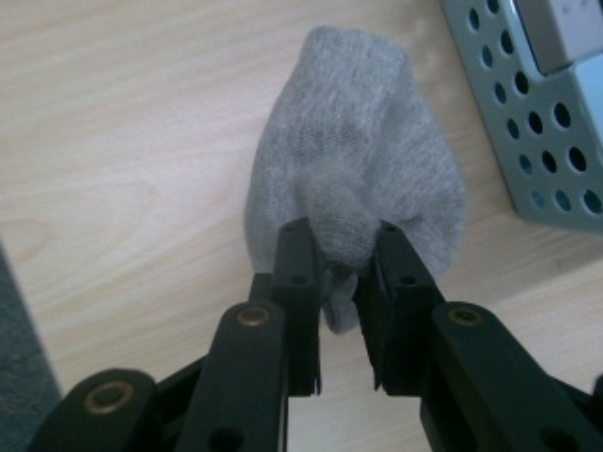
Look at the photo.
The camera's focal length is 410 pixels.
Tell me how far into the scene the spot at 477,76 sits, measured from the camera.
About 17.2 cm.
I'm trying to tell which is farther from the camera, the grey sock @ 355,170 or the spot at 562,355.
The spot at 562,355.
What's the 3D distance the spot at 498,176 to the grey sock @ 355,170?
About 10.9 cm.
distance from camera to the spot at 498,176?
About 18.6 cm.
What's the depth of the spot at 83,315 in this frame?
About 18.1 cm.
